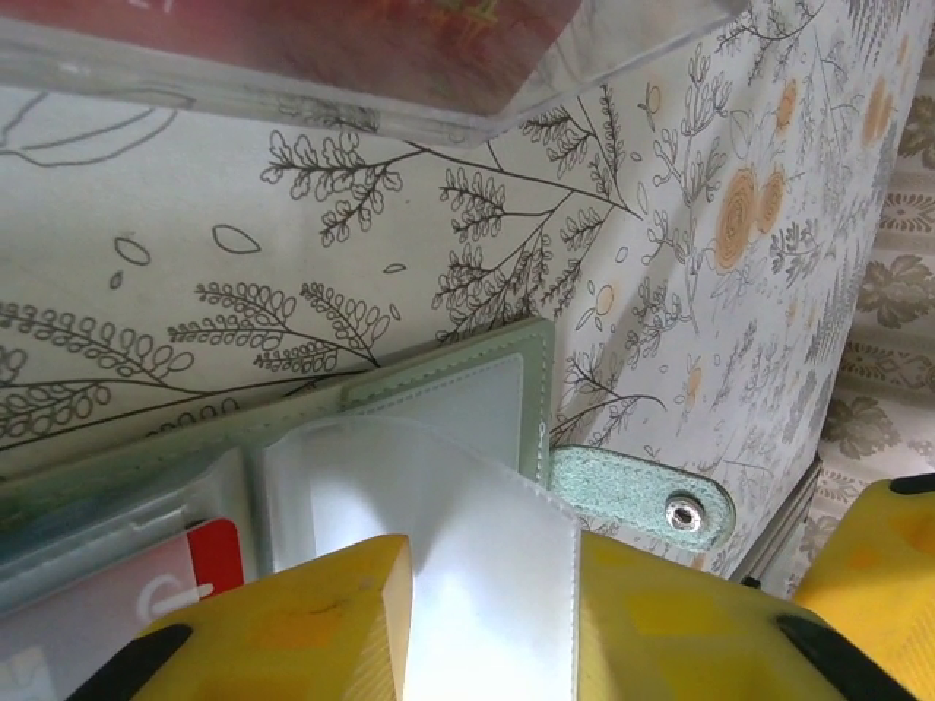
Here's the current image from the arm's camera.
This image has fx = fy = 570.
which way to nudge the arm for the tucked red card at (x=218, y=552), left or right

Left

